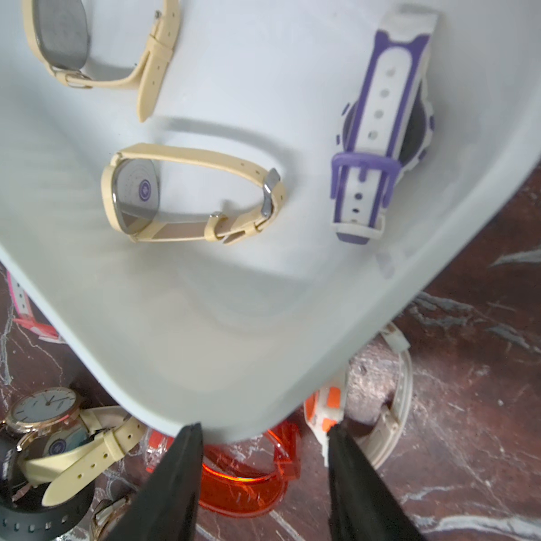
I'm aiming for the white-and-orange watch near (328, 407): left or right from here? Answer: Right.
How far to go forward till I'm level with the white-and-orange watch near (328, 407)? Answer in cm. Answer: About 2 centimeters along the axis.
